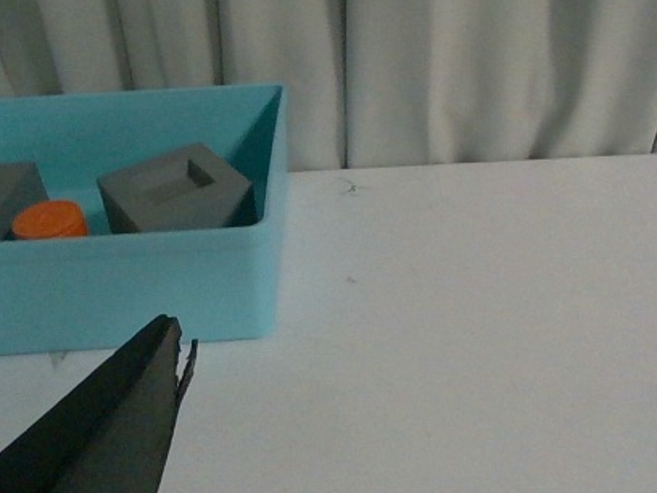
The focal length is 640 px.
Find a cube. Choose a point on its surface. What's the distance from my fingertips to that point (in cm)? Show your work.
Where the fingertips would meet: at (411, 321), depth: about 10.0 cm
Cube: at (184, 189), depth: about 50.5 cm
Ahead = object depth - fingertip depth = 50.5 - 10.0 = 40.5 cm
Right of the fingertips: about -14.7 cm
Down from the fingertips: about -1.3 cm
Straight-line distance = sqrt(ahead^2 + right^2 + down^2) = sqrt(40.5^2 + (-14.7)^2 + (-1.3)^2) = 43.1 cm
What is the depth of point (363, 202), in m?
0.608
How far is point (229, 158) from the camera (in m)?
0.626
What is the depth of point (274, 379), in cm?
42.9
